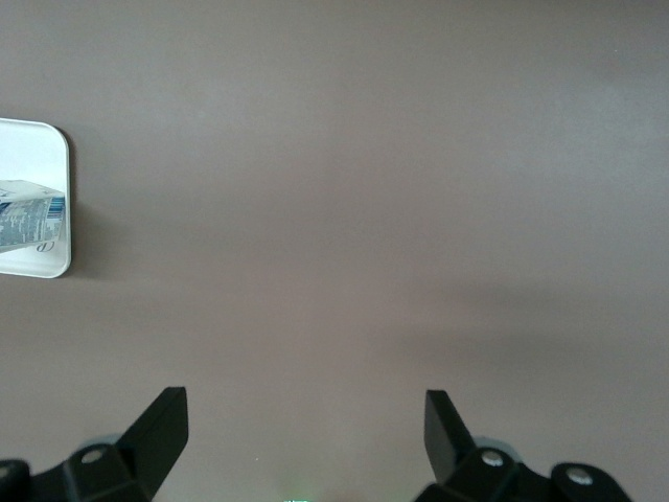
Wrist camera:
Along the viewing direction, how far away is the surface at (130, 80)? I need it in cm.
54.4 centimetres
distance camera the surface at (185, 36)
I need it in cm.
53.1 centimetres
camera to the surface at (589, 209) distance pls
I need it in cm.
55.5 centimetres
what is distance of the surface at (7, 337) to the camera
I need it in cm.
62.2 centimetres
